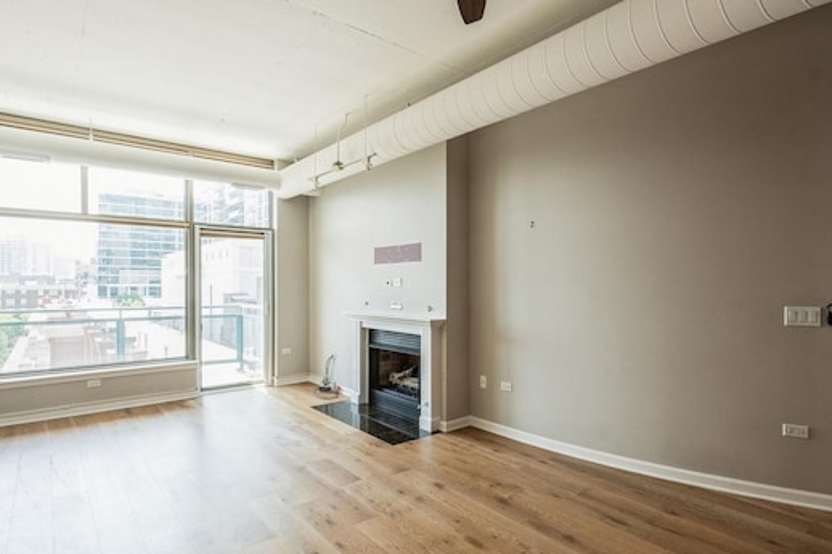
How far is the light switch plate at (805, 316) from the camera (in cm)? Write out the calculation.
Edge pixels: (783, 316), (822, 316)
True size ≈ 24.3 cm
Size in the image = 822 − 783 = 39 px
Focal length ≈ 460 px
Distance = focal length × true size / size in the image = 460 × 24.3 / 39 = 286.6 cm
